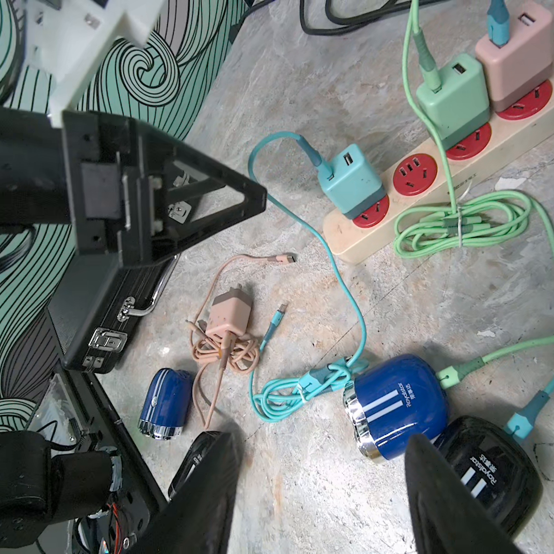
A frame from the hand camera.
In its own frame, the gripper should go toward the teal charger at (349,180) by 0.024 meters to the right and 0.040 meters up.
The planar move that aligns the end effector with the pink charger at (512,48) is 0.123 meters to the right and 0.120 meters up.
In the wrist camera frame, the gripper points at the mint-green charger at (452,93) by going up.
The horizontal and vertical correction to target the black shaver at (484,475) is 0.095 meters to the right and 0.088 meters down.
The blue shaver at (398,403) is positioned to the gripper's right.
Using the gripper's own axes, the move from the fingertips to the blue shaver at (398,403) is 0.055 meters to the right, 0.081 meters down and 0.091 meters forward.
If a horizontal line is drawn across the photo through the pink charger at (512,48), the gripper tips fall below it.
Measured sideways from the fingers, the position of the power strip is 0.028 meters to the right.
